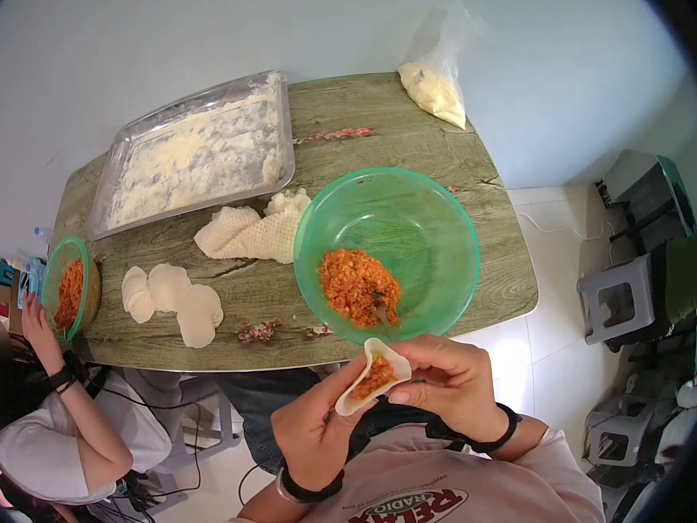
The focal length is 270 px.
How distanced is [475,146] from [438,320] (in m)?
0.366

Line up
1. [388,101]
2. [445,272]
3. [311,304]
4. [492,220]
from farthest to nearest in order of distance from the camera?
[388,101] > [492,220] > [445,272] > [311,304]

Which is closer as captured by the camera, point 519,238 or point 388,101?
point 519,238

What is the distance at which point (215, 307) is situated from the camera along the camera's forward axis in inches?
14.70

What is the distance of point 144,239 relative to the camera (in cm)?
41.1

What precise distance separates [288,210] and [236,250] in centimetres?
10.7

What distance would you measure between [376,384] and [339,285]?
176mm

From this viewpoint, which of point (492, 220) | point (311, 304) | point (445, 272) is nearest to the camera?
point (311, 304)

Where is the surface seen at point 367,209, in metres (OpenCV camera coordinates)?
(0.030, -0.082, 0.414)

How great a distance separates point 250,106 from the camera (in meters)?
0.495

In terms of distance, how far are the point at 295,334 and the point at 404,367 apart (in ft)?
0.679

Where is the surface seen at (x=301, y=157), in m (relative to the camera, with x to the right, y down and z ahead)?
(-0.083, -0.189, 0.455)

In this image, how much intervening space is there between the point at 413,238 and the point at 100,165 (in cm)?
84.1

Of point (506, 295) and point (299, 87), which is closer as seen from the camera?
point (506, 295)

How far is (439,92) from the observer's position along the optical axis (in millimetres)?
450

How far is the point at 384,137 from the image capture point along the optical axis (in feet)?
1.522

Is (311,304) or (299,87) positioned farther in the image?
(299,87)

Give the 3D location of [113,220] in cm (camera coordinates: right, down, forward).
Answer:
(-52.2, -8.7, 42.1)

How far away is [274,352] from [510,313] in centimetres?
37.2

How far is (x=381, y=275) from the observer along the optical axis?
14.06 inches

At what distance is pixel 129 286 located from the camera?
36.9cm

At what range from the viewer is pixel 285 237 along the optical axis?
0.362m

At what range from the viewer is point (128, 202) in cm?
43.4
